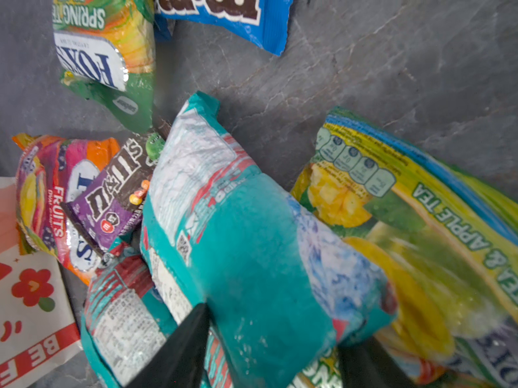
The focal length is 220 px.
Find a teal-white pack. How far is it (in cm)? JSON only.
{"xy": [240, 251], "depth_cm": 8.2}
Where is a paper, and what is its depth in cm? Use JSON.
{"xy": [15, 328], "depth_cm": 22.1}
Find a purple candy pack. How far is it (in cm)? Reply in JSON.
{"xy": [104, 213], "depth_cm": 17.3}
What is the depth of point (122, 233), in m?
0.177
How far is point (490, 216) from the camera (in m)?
0.076
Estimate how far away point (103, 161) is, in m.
0.191
